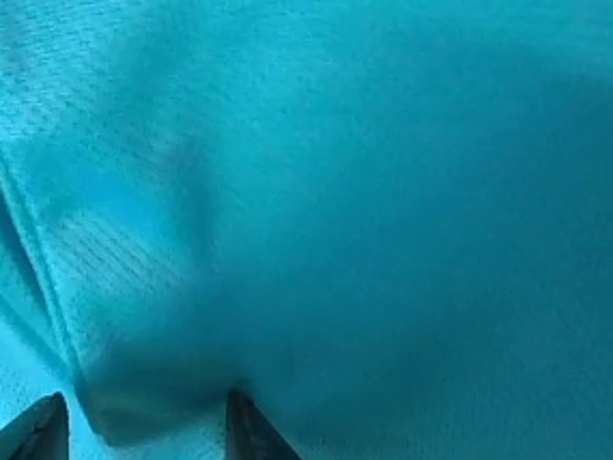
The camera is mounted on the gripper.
does the camera sit more than 6 cm from point 405,345
Answer in JSON. -> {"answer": true}
Estimate depth: point 358,243. (in cm) Answer in JSON. -> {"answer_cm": 12.0}
Less than 20 cm between the lens and point 54,52? Answer in JSON. -> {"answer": true}
Point 287,151 — depth? (in cm) Answer in JSON. -> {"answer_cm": 11.4}
Find the distance between point 405,345 and point 54,52. (in cm) Answer in JSON. -> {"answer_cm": 6.6}
Find the real distance, not the image one, between point 323,7 and point 287,151. (in cm) Answer in JSON. -> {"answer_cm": 2.1}
